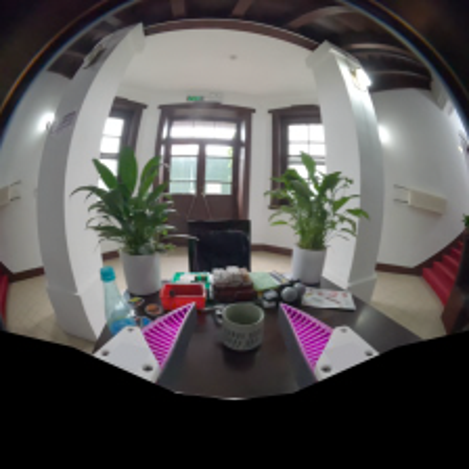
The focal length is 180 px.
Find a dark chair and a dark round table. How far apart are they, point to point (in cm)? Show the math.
Dark chair: at (220, 246), depth: about 110.3 cm
Dark round table: at (231, 369), depth: about 30.8 cm
Offset across the image: about 22.8 cm
Depth offset = 110.3 - 30.8 = 79.5 cm
Total distance = sqrt(offset across the image^2 + depth offset^2) = sqrt(22.8^2 + 79.5^2) = 82.7 cm
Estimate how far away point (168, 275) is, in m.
2.15
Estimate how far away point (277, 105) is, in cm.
295.9
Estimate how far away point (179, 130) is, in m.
3.16
